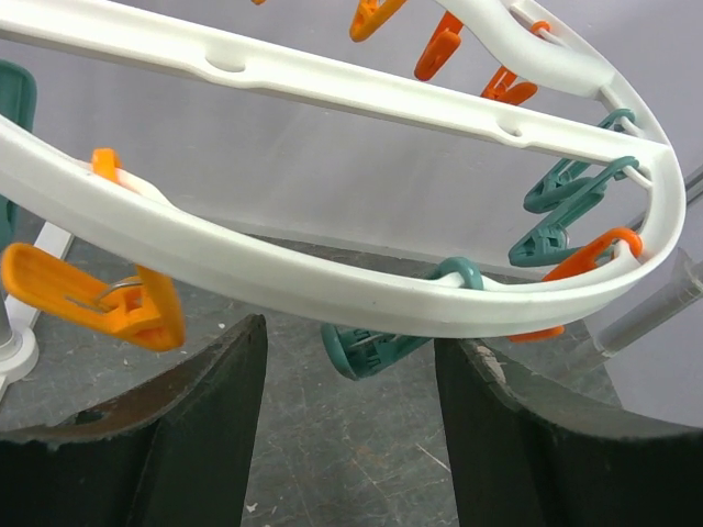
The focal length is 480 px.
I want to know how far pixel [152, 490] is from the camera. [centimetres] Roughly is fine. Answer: Maybe 6 cm.
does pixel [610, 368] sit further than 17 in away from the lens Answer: yes
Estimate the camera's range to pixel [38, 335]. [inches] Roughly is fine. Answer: Estimated at 19 in.
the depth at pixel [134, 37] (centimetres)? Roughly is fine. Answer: About 12 cm from the camera.
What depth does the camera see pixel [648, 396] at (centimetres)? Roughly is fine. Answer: About 76 cm.
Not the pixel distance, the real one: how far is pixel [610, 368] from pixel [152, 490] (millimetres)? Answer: Approximately 910 mm.
